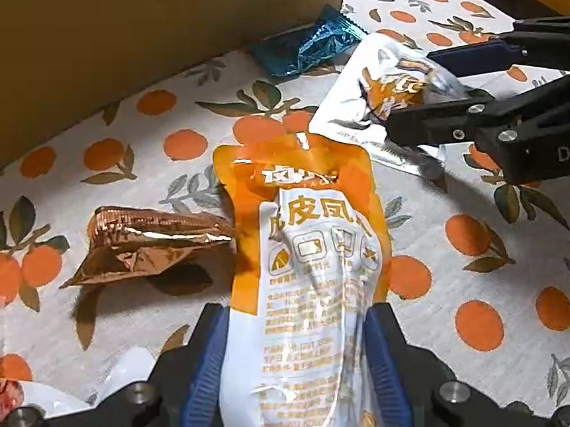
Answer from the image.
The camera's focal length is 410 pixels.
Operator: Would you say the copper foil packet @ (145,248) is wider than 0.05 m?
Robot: No
